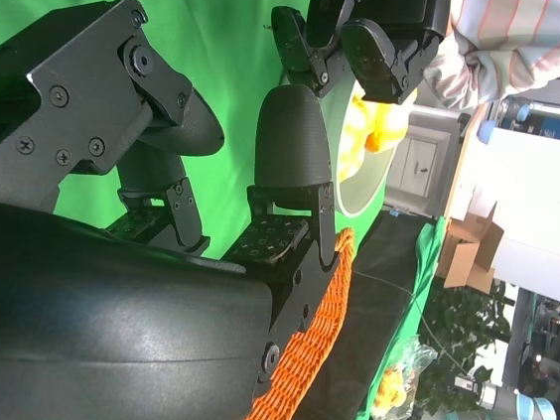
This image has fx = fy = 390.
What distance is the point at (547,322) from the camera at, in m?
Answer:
About 4.608 m
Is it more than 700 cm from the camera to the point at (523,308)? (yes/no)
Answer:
No
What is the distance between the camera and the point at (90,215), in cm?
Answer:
About 23.1 cm
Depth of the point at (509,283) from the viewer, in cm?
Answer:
About 265.9 cm
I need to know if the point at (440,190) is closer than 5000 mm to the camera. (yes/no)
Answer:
Yes
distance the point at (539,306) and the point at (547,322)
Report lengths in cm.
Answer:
About 22.4 cm
